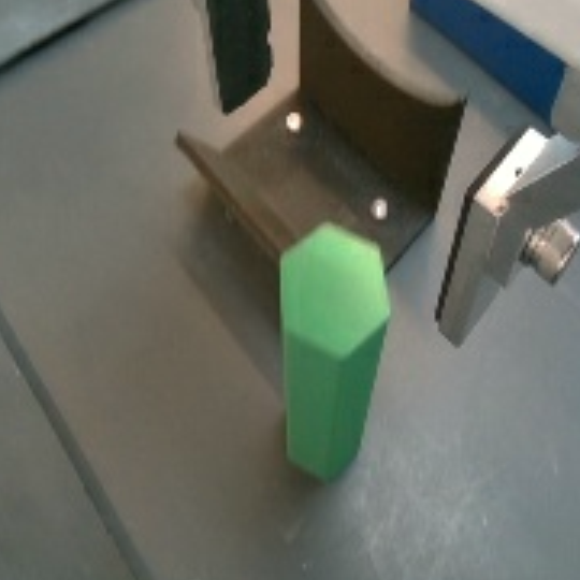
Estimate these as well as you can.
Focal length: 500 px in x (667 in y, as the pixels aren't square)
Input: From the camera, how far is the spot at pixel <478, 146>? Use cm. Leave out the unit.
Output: 34
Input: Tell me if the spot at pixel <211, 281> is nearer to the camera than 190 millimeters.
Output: no
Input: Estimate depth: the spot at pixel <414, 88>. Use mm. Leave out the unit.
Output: 274
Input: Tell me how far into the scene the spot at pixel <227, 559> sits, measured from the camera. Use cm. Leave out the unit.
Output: 23
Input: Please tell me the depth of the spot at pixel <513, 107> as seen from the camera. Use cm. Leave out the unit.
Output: 35
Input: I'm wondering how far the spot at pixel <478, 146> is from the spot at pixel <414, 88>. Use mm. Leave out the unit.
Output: 88
